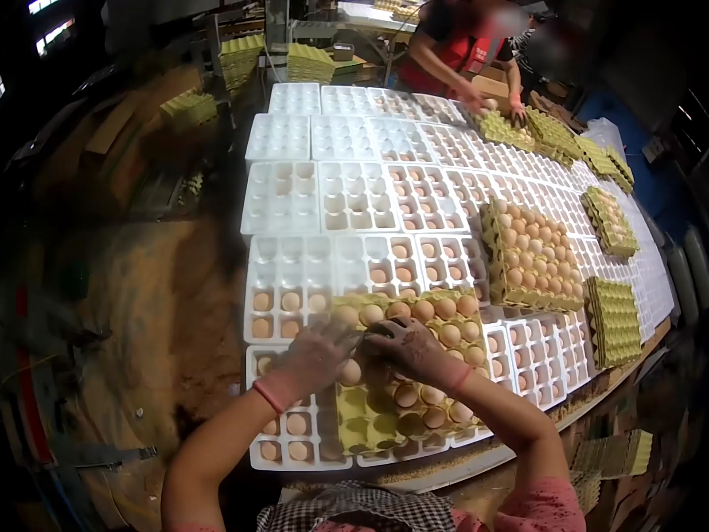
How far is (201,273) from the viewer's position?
56.18 inches

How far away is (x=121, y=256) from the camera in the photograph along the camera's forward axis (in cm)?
139.0

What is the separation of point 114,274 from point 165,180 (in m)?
0.75

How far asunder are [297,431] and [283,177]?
0.60 m

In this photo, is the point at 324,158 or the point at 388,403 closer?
the point at 388,403

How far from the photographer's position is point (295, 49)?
0.96 m

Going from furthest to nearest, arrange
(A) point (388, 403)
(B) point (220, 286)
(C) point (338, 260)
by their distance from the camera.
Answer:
(B) point (220, 286)
(C) point (338, 260)
(A) point (388, 403)

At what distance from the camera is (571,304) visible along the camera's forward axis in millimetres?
535

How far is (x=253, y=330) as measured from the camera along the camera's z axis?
1.678 ft

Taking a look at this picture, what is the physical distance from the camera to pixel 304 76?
1020 mm

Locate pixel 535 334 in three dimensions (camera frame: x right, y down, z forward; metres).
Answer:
(0.465, 0.176, 0.571)

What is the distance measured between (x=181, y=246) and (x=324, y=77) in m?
1.31

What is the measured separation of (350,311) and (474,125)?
3.078 feet

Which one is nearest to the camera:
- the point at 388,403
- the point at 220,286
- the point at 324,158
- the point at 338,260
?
the point at 388,403

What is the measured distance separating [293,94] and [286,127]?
0.781 feet

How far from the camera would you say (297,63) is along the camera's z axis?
929 millimetres

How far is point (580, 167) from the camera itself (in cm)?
102.7

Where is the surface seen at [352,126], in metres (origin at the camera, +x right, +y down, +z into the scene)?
(-0.002, -0.458, 0.812)

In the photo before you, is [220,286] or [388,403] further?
[220,286]

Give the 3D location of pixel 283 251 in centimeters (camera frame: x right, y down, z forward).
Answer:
(-15.5, -3.2, 58.4)

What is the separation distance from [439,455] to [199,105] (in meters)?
1.97

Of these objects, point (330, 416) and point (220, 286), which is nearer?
point (330, 416)

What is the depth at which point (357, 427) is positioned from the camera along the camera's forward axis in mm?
401
